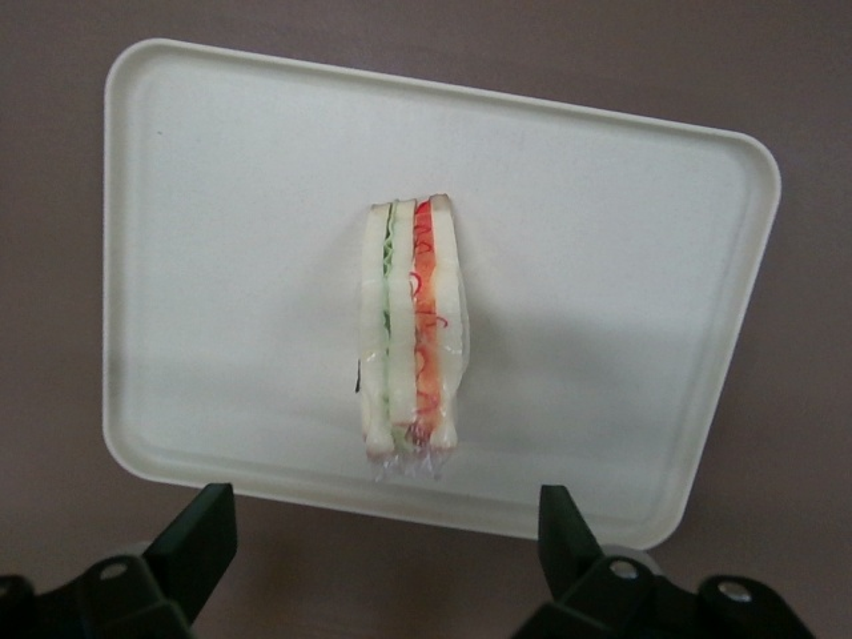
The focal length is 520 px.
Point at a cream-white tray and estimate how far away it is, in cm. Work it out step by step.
Position in the image: (201, 201)
Opposite edges: (105, 251), (733, 352)
Size in pixels = √((733 - 105)² + (352 - 251)²) = 636 px
True size ≈ 38.3 cm
Depth = focal length × true size / size in pixels = 520 × 38.3 / 636 = 31.3 cm
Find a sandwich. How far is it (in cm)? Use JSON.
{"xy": [409, 325], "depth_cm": 24.9}
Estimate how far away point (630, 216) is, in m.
0.297
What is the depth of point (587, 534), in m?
0.119
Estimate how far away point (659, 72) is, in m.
0.280
